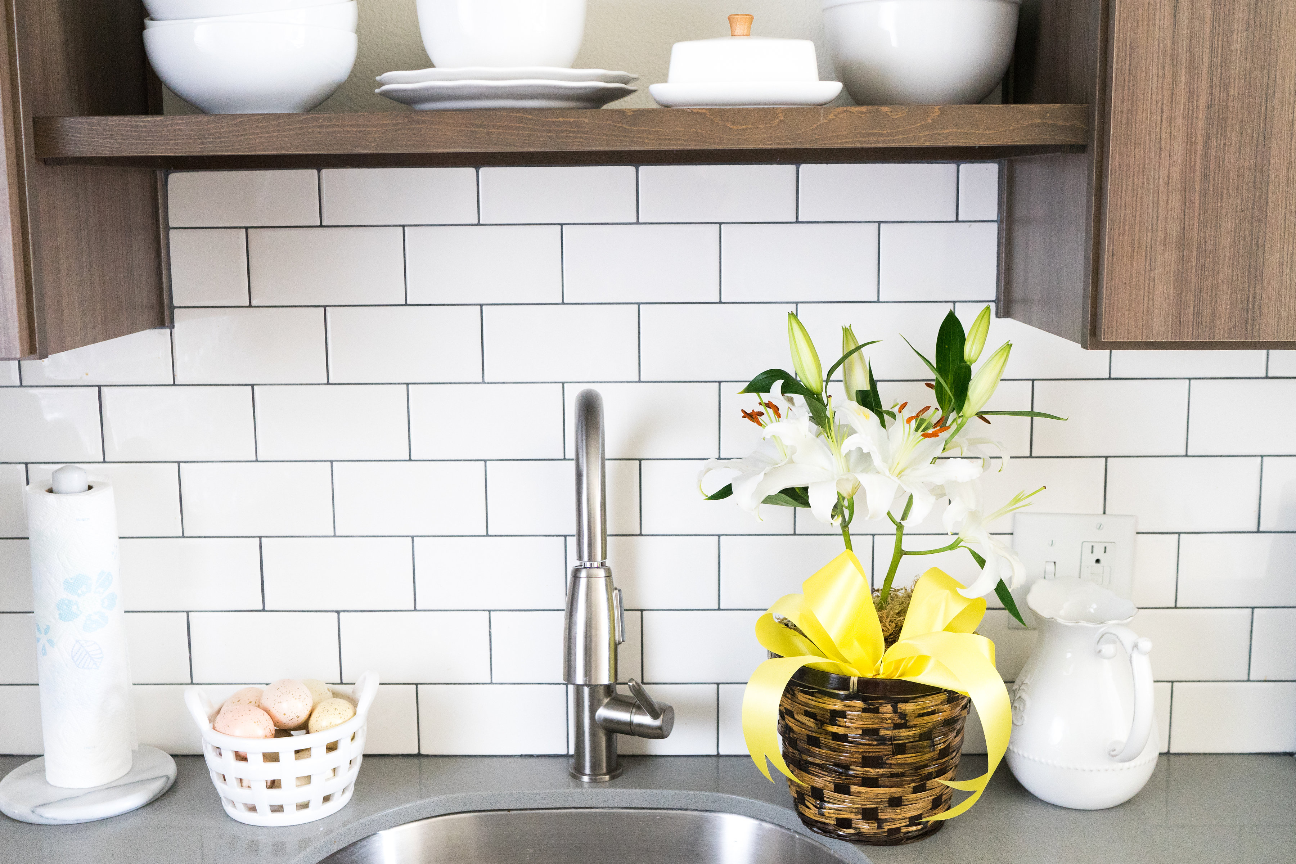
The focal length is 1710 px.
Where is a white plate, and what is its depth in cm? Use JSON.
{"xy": [504, 93], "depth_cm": 146.0}
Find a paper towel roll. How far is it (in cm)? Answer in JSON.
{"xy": [80, 635], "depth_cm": 167.5}
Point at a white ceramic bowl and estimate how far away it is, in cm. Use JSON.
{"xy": [250, 65], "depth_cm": 148.2}
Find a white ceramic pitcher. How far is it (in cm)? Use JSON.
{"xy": [1082, 701], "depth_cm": 165.6}
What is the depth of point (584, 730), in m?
1.750
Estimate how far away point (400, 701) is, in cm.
182.9
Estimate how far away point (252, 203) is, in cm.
174.8
